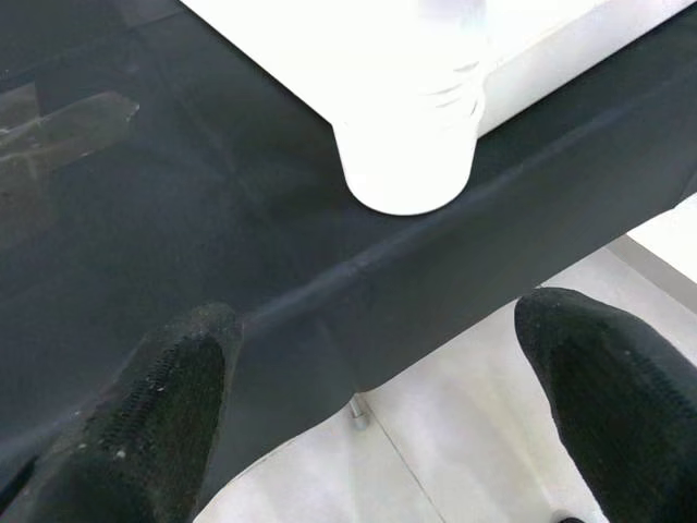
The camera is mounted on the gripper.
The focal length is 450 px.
Is the spot at pixel (228,288) less than 10 cm from the camera? Answer yes or no.

no

Is it the case that the spot at pixel (208,372) lies farther from the camera than the socket at pixel (408,163)? Answer yes or no.

no

I'd like the distance from the camera to the spot at pixel (606,44). A rough figure will do.

25 cm

Taking the spot at pixel (555,343) as the reference, how far behind it is the spot at pixel (549,150) in depth? A rough figure will do.

15 cm

